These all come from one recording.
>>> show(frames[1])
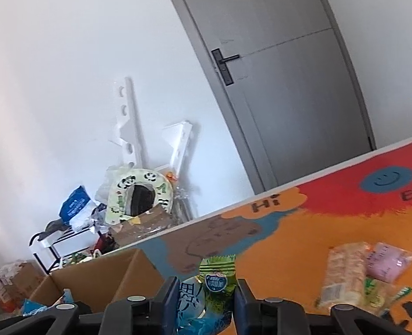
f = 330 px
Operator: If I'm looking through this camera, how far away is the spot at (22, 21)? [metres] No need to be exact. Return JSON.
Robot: {"value_m": 1.8}
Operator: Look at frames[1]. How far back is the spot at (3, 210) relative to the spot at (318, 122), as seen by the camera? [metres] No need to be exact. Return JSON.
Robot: {"value_m": 0.3}
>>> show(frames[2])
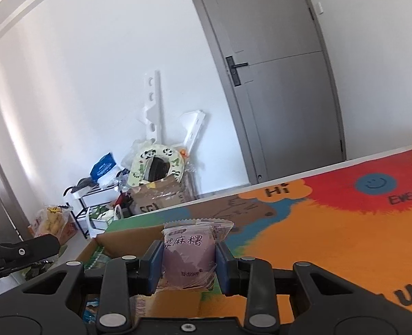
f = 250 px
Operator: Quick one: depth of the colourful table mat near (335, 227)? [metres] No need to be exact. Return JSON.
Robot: {"value_m": 0.4}
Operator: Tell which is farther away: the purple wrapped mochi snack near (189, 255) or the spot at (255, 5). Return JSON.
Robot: {"value": "spot at (255, 5)"}
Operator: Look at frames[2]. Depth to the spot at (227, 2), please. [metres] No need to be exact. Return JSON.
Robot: {"value_m": 1.6}
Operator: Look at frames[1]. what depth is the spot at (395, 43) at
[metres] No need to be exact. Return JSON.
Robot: {"value_m": 1.2}
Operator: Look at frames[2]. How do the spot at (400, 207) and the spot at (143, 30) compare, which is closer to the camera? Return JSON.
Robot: {"value": "spot at (400, 207)"}
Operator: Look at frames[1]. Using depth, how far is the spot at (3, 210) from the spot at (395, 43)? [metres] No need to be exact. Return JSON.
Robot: {"value_m": 2.7}
